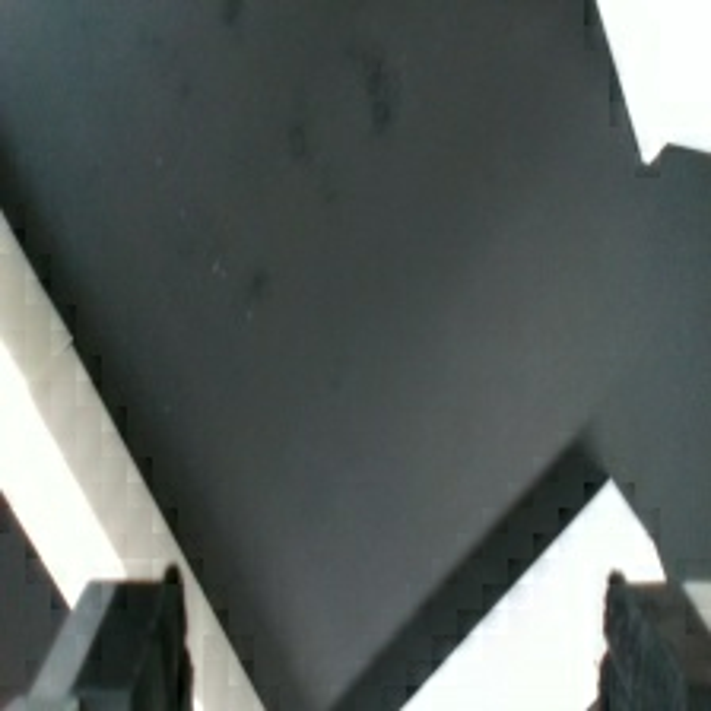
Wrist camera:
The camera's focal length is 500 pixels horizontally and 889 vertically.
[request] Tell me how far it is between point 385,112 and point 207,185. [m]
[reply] 0.066m
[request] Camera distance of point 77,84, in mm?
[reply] 173mm
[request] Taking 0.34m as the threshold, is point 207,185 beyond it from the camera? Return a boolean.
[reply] false
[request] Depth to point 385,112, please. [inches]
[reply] 7.1in
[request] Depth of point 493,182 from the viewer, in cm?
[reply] 18.6cm
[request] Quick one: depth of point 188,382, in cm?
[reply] 19.2cm
